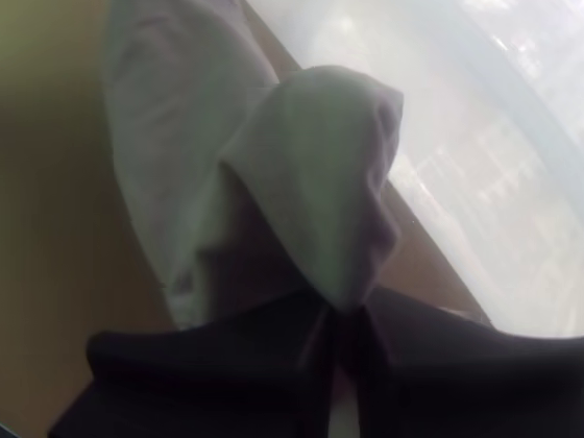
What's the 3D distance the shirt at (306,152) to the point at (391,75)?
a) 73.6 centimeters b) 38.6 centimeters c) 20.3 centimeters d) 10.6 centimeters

a

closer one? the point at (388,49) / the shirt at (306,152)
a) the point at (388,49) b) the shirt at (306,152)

b

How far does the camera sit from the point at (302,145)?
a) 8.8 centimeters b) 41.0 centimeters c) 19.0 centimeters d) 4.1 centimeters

a

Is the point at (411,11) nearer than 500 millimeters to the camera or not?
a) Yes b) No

b

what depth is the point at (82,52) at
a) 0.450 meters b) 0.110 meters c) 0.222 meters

a

